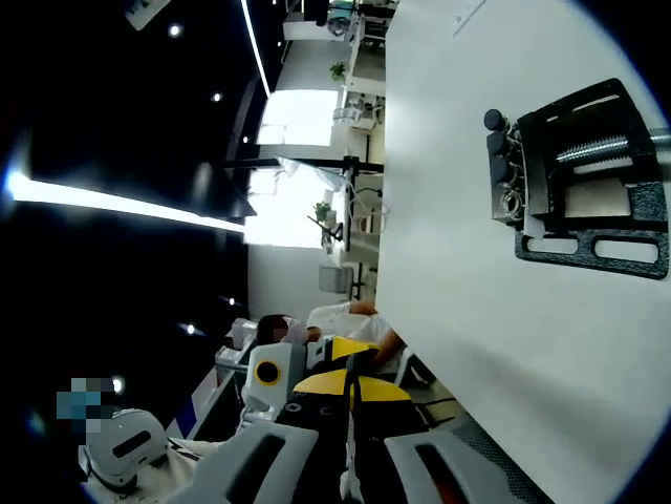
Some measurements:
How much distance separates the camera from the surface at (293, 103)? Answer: About 3.391m.
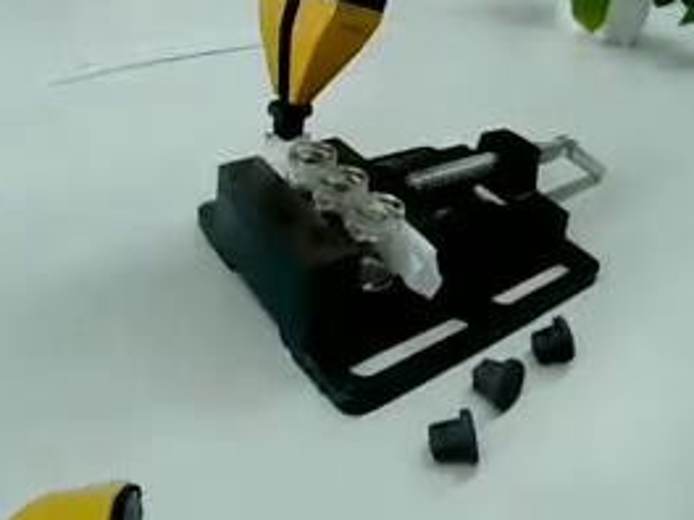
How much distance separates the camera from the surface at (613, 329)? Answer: About 0.231m.
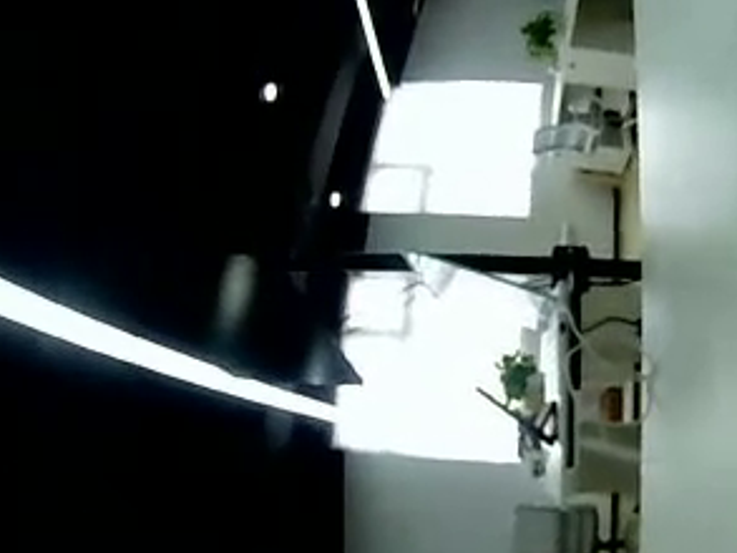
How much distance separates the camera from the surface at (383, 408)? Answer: About 3.879m.
